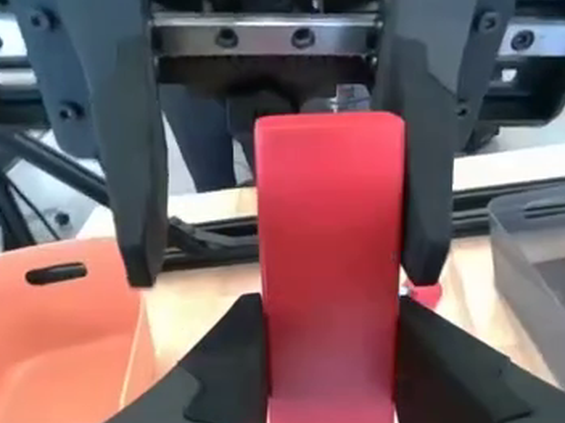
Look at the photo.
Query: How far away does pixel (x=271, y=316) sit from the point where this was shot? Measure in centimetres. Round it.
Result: 9
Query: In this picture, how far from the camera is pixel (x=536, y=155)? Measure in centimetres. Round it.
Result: 70
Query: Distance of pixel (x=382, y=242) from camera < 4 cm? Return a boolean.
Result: False
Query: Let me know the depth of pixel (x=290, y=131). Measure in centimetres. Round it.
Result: 8
